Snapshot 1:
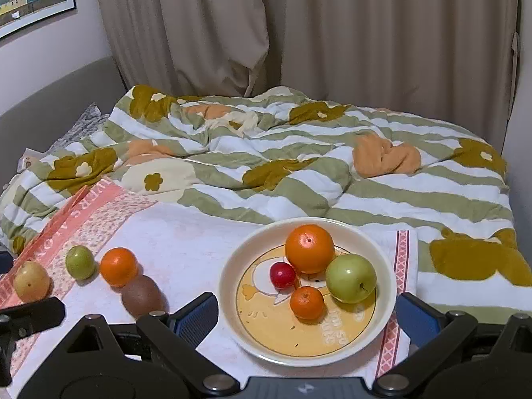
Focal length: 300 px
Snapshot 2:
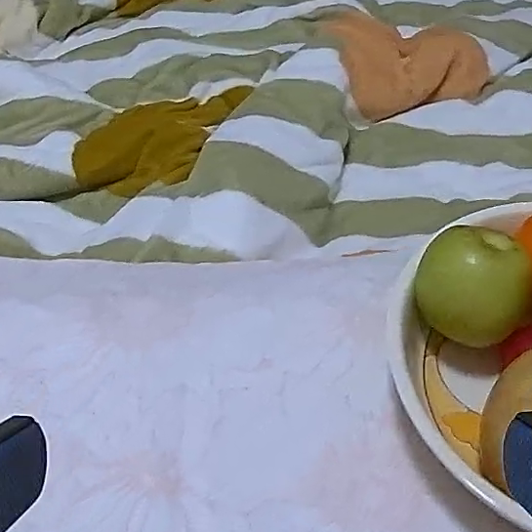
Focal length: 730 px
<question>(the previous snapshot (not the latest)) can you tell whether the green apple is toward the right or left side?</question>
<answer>Right</answer>
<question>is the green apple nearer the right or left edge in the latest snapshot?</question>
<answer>Right</answer>
